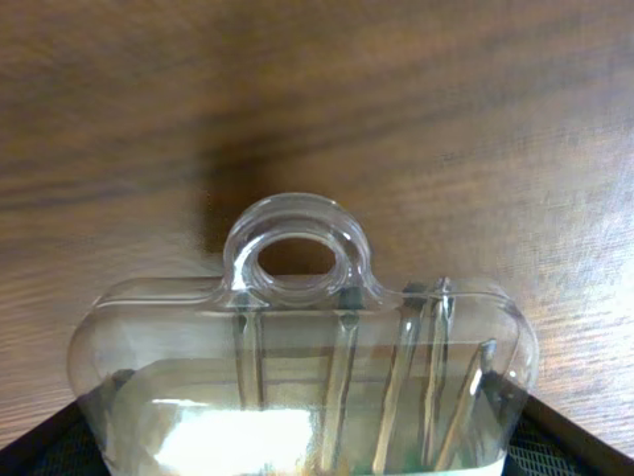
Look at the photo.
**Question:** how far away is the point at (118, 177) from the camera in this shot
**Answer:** 11 cm

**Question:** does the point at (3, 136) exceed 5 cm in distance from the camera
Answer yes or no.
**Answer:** yes

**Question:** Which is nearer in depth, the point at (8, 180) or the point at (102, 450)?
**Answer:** the point at (102, 450)

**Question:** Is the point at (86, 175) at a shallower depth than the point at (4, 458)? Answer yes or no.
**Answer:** no

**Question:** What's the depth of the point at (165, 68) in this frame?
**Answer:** 10 cm

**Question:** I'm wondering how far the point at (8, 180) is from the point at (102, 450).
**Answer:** 7 cm

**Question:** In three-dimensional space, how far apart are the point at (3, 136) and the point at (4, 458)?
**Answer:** 8 cm

